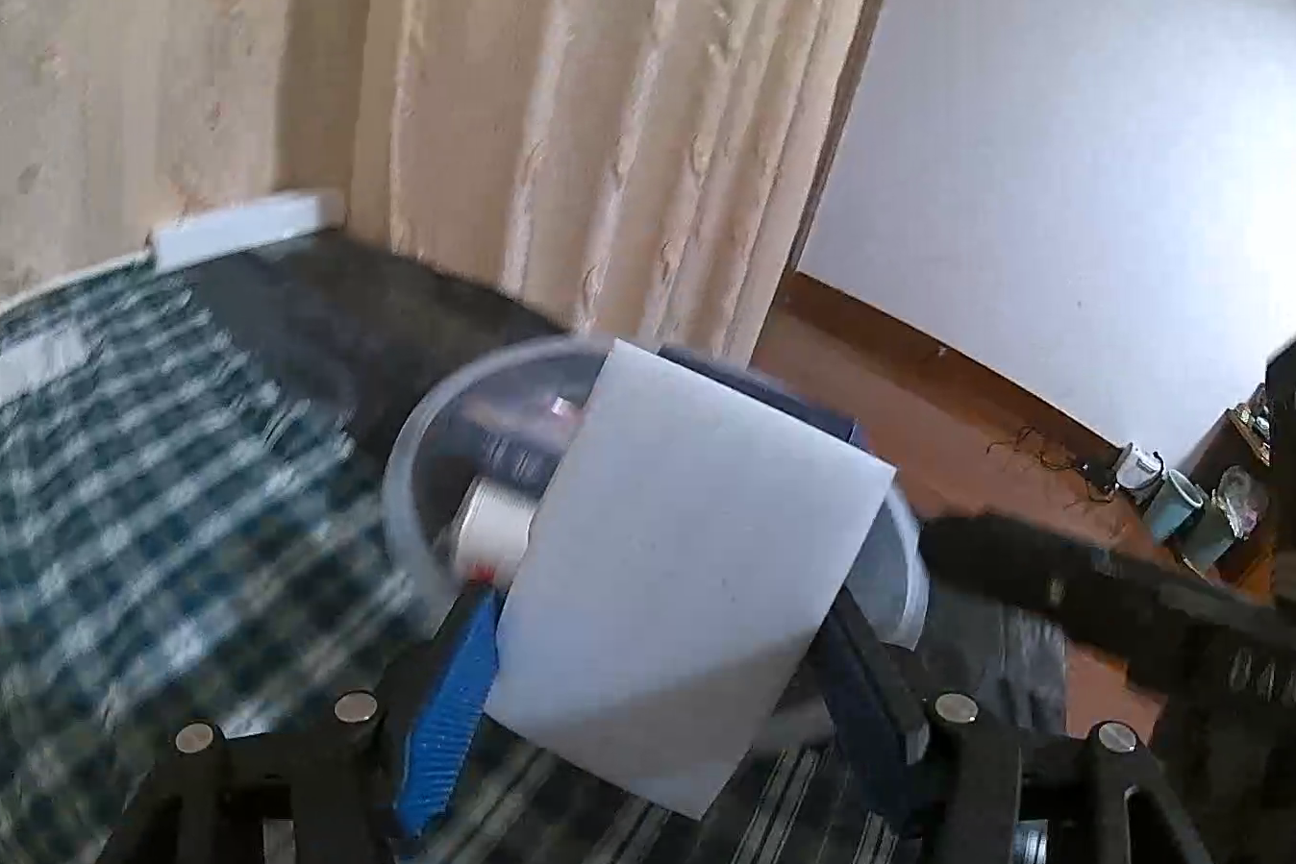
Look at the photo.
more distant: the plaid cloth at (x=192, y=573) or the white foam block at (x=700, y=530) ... plaid cloth
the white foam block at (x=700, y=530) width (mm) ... 56
